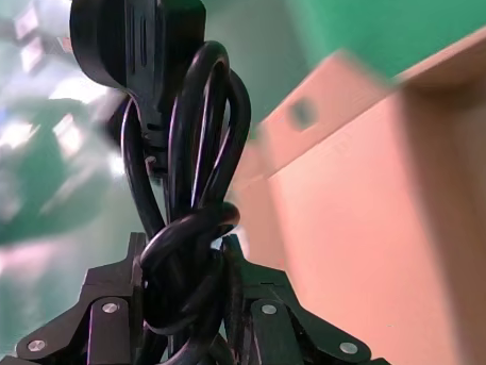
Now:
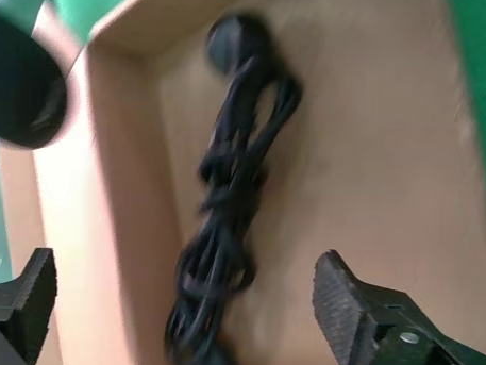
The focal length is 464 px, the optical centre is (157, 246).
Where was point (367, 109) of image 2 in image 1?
out of view
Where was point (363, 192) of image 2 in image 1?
out of view
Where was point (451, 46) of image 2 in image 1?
out of view
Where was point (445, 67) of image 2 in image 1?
out of view
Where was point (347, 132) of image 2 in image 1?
out of view
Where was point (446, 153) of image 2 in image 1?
out of view
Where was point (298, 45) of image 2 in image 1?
out of view
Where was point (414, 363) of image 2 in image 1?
on the gripper
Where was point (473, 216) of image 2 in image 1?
out of view
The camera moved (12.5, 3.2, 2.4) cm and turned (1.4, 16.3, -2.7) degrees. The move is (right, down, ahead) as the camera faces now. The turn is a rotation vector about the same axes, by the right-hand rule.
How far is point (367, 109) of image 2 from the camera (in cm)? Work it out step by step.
Same point in image 1: out of view, so can't triangulate
Estimated depth ~ 21.5 cm
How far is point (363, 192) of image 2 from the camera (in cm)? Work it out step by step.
Same point in image 1: out of view, so can't triangulate
Estimated depth ~ 21.9 cm
